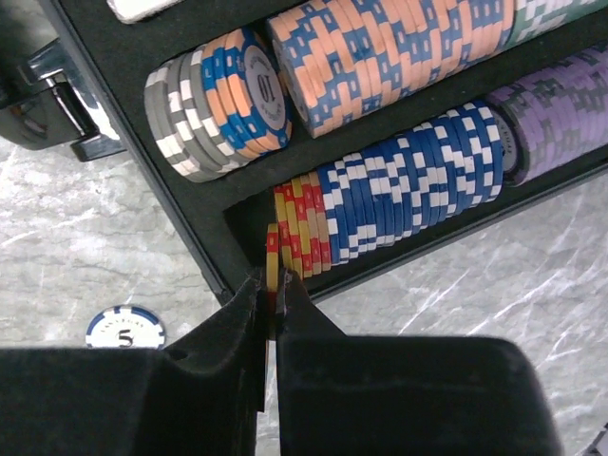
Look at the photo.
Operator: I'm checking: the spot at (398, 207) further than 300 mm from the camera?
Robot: no
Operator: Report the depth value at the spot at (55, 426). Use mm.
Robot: 29 mm
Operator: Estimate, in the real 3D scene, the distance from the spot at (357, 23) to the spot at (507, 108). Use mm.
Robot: 65 mm
